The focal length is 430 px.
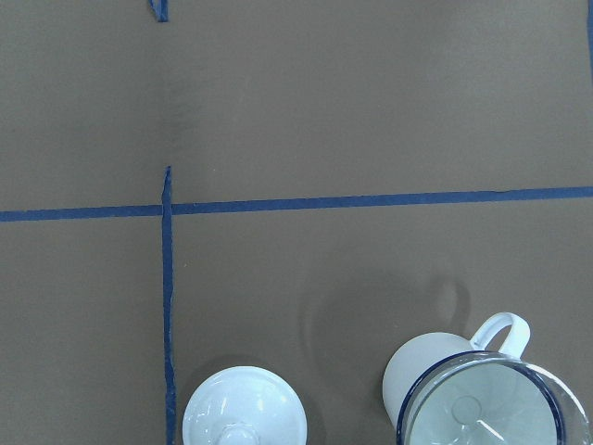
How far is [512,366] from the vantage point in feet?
0.934

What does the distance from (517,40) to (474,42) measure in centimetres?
3.9

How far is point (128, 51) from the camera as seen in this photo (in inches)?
15.75

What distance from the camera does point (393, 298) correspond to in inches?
15.08

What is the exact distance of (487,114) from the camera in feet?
1.276

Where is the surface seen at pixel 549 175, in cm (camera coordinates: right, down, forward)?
(22.6, -4.4, 38.5)

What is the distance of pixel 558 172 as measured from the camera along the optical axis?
15.14 inches

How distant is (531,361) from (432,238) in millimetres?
137

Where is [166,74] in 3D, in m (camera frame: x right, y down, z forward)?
(-0.121, -0.139, 0.398)

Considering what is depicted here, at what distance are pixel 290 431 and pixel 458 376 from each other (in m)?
0.154

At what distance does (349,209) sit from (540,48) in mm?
228

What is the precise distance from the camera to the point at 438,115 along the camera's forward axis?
0.390 metres

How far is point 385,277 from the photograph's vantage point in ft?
1.260

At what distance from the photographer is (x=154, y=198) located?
392mm

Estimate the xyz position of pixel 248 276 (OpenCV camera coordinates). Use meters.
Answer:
(-0.043, 0.046, 0.387)

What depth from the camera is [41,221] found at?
395 millimetres

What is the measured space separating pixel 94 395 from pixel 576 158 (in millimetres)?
482

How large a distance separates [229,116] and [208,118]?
0.062 feet
